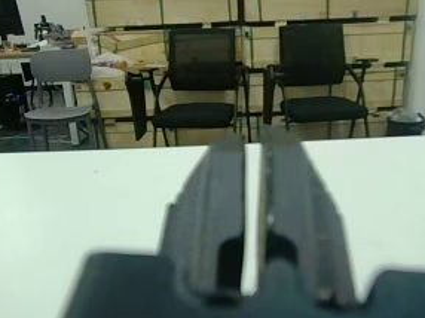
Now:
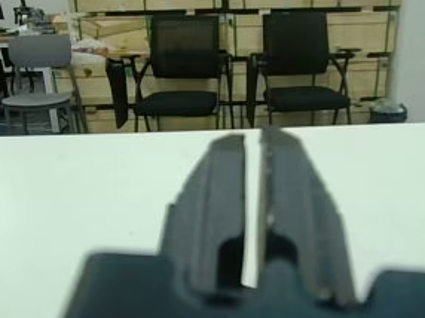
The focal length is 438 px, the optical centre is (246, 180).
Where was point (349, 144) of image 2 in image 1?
[379, 158]
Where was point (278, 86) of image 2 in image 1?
[295, 97]
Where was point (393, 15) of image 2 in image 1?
[409, 25]
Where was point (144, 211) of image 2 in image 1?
hidden
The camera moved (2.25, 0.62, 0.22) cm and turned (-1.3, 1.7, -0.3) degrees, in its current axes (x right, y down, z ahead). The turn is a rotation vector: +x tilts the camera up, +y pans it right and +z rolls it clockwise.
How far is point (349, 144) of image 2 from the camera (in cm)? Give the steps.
In image 1: (379, 158)
Lens distortion: small
Corrected for the turn = (379, 158) rotated by (1.3, -1.7, 0.3) degrees = (365, 149)
Parallax in x = 365 - 349 = 16 px
Pixels from centre = 365 - 246 = 119 px
Depth = (focal length * move right - pixels from centre * move ahead) / parallax = (438 * 2.25 - 119 * 0.22) / 16 = (985.5 - 26.18) / 16 = 959.32 / 16 = 60.0 cm
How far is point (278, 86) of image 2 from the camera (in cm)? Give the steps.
In image 1: (295, 97)
Lens distortion: small
Corrected for the turn = (295, 97) rotated by (1.3, -1.7, 0.3) degrees = (283, 87)
Parallax in x = 283 - 278 = 5 px, too small to triangulate
Depth by eye: about 265.1 cm
